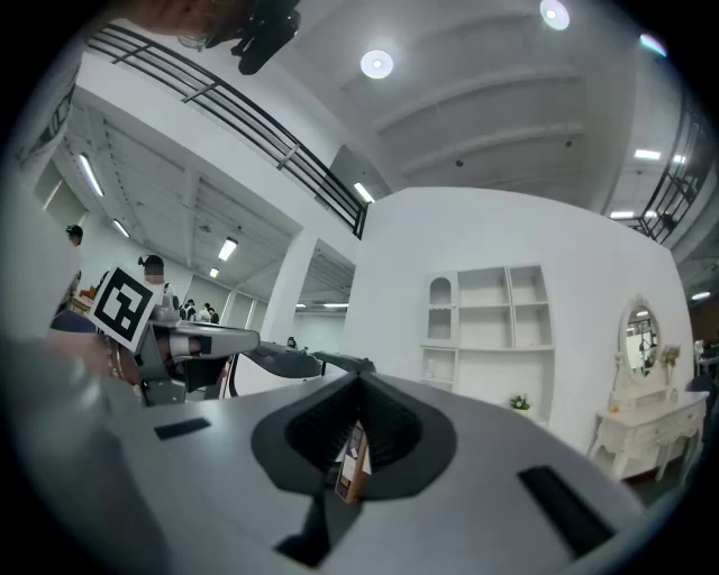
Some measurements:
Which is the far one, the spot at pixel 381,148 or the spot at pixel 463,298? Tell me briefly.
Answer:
The more distant is the spot at pixel 381,148.
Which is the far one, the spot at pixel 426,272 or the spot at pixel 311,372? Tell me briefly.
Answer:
The more distant is the spot at pixel 426,272.
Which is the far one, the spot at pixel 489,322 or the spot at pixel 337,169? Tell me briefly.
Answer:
The more distant is the spot at pixel 337,169.
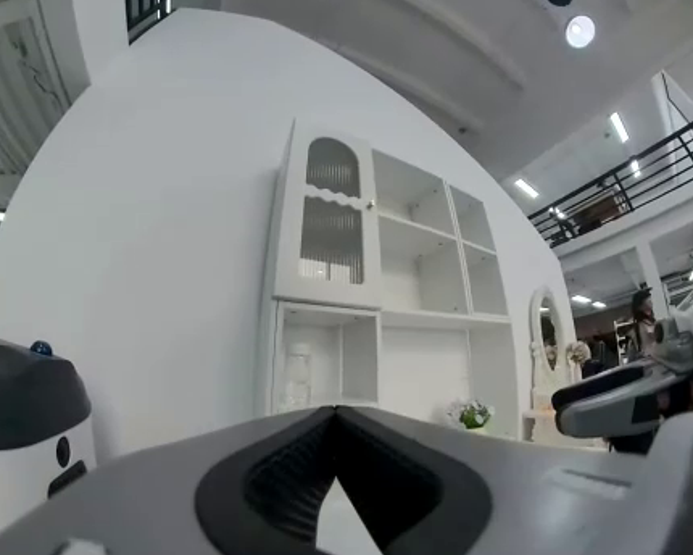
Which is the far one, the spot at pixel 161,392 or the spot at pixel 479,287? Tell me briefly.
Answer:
The more distant is the spot at pixel 479,287.
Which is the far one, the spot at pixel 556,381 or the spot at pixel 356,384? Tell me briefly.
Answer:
The more distant is the spot at pixel 556,381.
